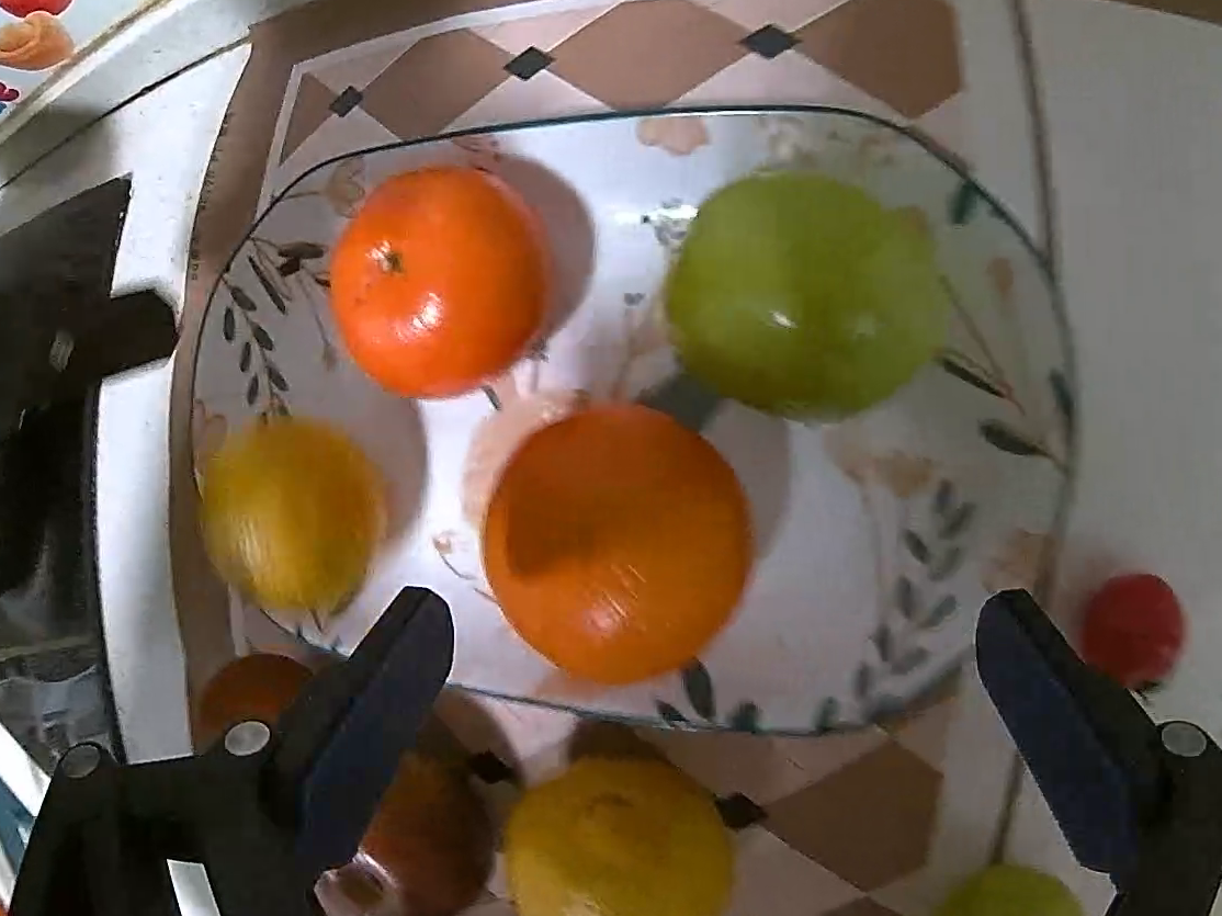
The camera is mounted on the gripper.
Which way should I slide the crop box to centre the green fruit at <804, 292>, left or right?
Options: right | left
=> right
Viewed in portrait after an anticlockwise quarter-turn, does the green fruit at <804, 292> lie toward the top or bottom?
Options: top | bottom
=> top
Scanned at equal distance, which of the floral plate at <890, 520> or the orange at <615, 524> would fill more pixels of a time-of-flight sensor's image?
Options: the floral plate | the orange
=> the floral plate
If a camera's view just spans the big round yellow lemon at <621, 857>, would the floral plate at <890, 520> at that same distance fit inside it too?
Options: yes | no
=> no
